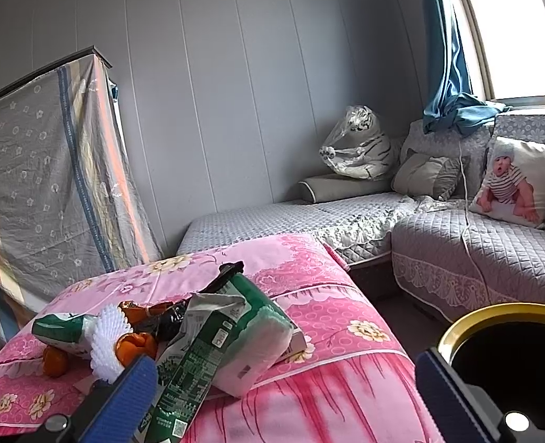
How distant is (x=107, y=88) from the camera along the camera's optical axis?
1.51m

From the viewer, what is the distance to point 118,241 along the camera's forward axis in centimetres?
152.8

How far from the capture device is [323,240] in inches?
50.33

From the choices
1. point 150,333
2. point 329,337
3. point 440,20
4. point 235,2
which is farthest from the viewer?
point 235,2

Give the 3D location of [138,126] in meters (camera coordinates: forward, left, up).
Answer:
(1.929, 0.875, 0.643)

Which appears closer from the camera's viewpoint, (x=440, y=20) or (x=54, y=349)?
(x=54, y=349)

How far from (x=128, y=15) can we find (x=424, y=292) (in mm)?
2436

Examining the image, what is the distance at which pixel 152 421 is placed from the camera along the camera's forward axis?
8.18 inches

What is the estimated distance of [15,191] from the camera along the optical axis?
53.25 inches

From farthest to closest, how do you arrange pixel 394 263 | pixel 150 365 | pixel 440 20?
pixel 440 20
pixel 394 263
pixel 150 365

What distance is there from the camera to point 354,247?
4.205ft

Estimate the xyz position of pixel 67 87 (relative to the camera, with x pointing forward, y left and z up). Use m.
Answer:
(1.345, 1.082, 0.752)

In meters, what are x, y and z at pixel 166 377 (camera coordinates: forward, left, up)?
(0.238, 0.091, -0.129)

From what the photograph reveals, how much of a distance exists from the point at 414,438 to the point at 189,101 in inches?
84.15

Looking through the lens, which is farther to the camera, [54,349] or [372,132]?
[372,132]

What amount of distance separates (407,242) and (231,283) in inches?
39.01

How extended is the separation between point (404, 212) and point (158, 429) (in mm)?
1358

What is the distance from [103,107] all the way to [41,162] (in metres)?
0.45

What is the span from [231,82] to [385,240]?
1449mm

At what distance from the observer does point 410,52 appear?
2.21 meters

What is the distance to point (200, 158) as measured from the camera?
2.06 m

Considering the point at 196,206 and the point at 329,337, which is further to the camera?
the point at 196,206

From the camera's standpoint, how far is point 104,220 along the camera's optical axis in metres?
1.50
